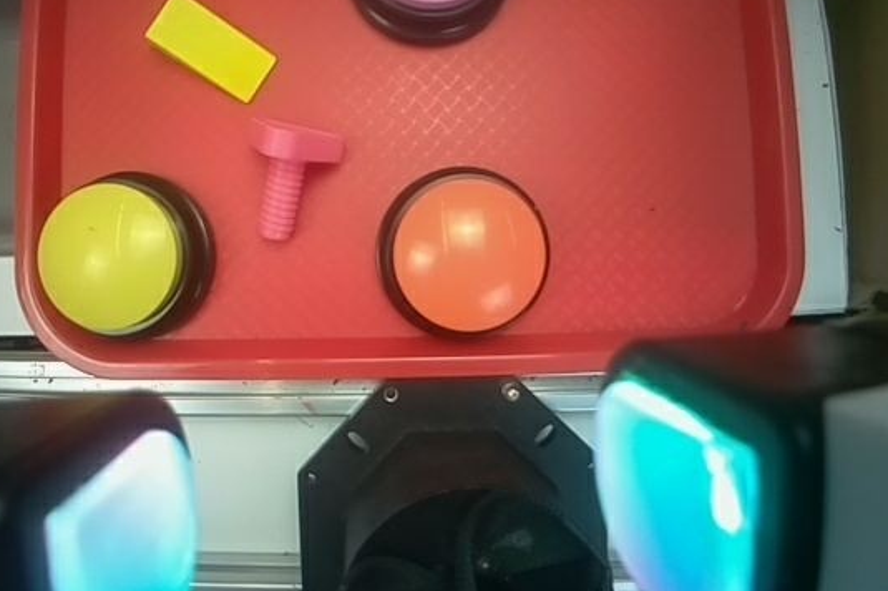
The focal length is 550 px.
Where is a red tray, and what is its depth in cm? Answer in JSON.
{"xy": [624, 90], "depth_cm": 30.0}
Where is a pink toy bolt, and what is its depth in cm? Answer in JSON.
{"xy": [289, 148], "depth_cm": 25.3}
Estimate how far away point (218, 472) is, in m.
0.293
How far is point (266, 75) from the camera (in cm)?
29.4
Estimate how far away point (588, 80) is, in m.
0.299
